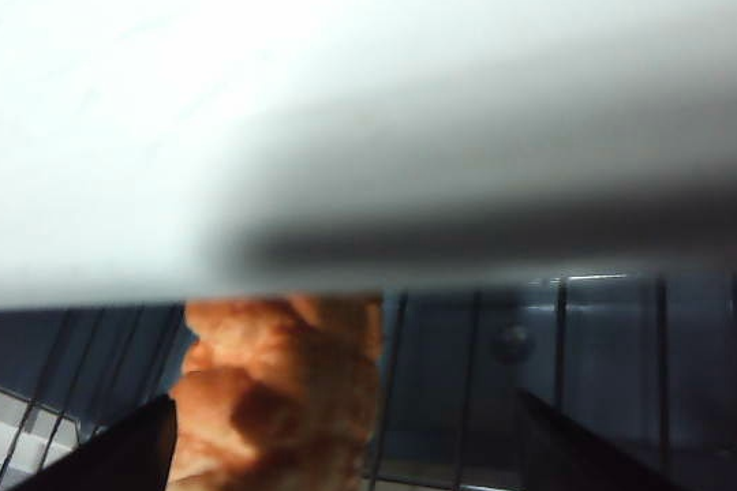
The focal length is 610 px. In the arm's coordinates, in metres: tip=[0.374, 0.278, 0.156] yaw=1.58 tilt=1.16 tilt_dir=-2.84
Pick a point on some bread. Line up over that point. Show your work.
Bread: at (275, 393)
Spot straight below the gripper: (347, 413)
Gap right in the picture ~ -0.016 m
Gap up in the picture ~ 0.008 m
Picture right, in the arm's axes = (cos(yaw), sin(yaw)) = (cos(1.58), sin(1.58)) = (-0.009, 1.000)
Picture up, in the arm's axes = (-sin(yaw), cos(yaw)) = (-1.000, -0.009)
Move = gap right * picture right + gap up * picture up = -0.016 * (-0.009, 1.000) + 0.008 * (-1.000, -0.009) = (-0.008, -0.016) m
Goal = tip + move = (0.374, 0.278) + (-0.008, -0.016) = (0.366, 0.262) m
Distance to move = sqrt((-0.008)**2 + (-0.016)**2) = 0.018 m
Lined up before moving (within 0.02 m)? 0.018 < 0.02, so yes
